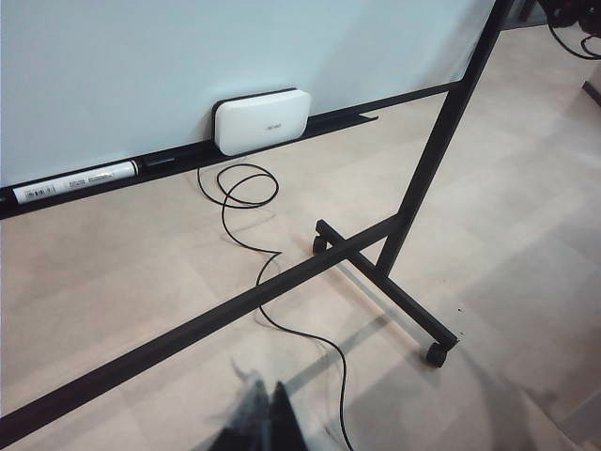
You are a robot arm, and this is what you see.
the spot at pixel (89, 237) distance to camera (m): 1.3
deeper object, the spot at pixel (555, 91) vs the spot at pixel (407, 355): spot at pixel (555, 91)
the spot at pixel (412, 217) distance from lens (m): 1.0
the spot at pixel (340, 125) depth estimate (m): 0.6
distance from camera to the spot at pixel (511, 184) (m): 1.9
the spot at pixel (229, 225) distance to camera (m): 1.4
